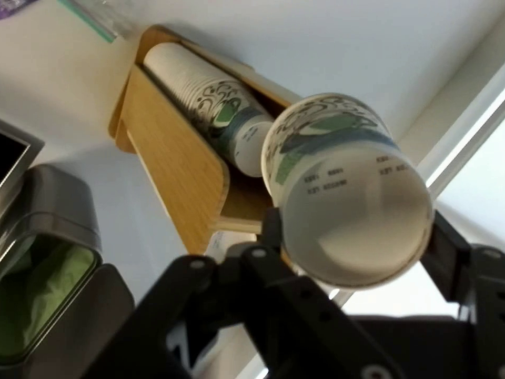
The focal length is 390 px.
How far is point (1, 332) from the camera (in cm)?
58.4
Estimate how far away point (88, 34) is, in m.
0.623
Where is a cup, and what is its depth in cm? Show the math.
Position in the image: (344, 182)
Endpoints: (280, 210), (414, 169)
Size in the image = sqrt((414 - 280)**2 + (210 - 169)**2) = 140 px
Physical size ~ 5.3 cm
Distance from the camera = focal length * physical size / size in the image = 390 * 5.3 / 140 = 14.8 cm
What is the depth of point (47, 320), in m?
0.586
